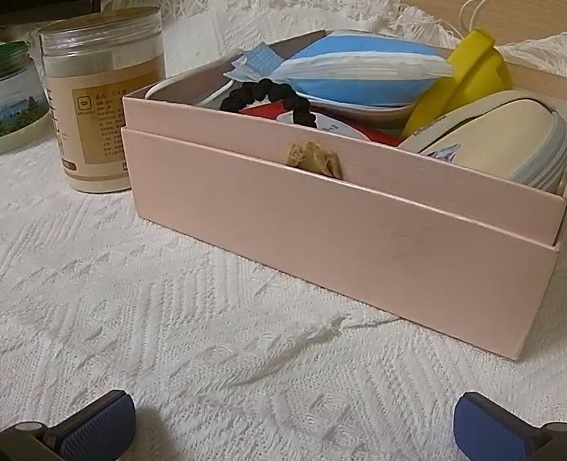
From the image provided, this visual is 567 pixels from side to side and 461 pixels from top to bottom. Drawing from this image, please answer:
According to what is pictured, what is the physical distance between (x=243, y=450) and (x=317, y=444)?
0.080 ft

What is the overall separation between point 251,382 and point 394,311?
0.07m

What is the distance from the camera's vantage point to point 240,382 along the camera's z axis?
167 mm

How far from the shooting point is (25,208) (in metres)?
0.28

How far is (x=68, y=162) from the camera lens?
28.6cm

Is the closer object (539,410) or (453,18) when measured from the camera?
(539,410)

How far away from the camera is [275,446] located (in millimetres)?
145

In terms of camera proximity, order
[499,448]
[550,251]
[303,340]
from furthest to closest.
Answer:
[303,340]
[550,251]
[499,448]

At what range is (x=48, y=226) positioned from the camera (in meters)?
0.26

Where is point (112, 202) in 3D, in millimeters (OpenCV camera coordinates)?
(-104, -19, 283)

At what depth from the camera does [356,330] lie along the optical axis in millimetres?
188

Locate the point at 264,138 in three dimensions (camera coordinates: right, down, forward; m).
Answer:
(-0.008, -0.038, 0.196)

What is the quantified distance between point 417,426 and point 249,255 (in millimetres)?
114

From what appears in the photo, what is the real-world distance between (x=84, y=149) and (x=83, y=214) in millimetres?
41

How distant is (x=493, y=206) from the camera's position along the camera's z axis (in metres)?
0.15

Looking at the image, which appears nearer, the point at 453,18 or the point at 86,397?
the point at 86,397

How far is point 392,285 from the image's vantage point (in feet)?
0.62

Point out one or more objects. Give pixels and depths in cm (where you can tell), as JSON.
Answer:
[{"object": "black bead bracelet", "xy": [274, 94]}, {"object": "pink box", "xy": [353, 226], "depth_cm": 18.6}, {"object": "small tan scrap", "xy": [314, 161], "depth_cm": 18.7}, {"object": "white knitted cloth", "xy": [92, 298], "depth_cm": 20.8}, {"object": "cream pouch", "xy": [503, 142]}]
